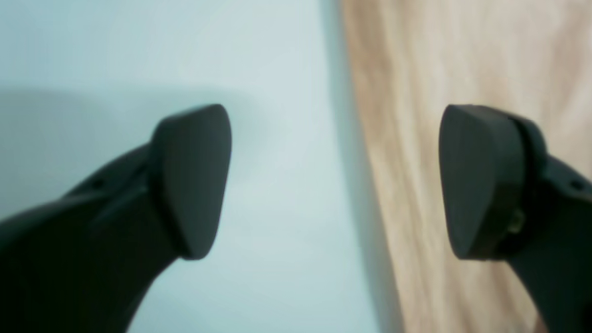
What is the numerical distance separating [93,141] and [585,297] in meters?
0.198

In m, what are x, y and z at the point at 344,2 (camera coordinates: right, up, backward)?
(0.023, 0.075, -0.161)

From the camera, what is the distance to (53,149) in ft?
0.621

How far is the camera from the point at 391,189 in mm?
167

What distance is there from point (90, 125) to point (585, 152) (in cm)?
23.5

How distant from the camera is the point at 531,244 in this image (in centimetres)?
7.1

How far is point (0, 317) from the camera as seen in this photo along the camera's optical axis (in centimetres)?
5.6

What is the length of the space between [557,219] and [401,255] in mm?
111

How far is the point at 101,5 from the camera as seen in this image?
178 mm

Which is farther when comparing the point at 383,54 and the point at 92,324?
the point at 383,54

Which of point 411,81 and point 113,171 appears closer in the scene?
point 113,171

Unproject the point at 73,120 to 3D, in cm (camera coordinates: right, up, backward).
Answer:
(-10.5, 2.2, -18.6)

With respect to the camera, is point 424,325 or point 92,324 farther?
point 424,325

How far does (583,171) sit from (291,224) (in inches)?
5.56

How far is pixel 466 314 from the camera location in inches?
6.65

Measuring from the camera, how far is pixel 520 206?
0.071 meters

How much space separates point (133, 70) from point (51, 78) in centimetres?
4.0

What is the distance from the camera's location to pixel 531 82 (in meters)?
0.153

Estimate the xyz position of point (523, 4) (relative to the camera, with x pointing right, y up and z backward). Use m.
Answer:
(0.104, 0.074, -0.149)

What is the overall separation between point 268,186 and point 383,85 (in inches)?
2.84

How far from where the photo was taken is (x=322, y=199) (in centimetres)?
17.3
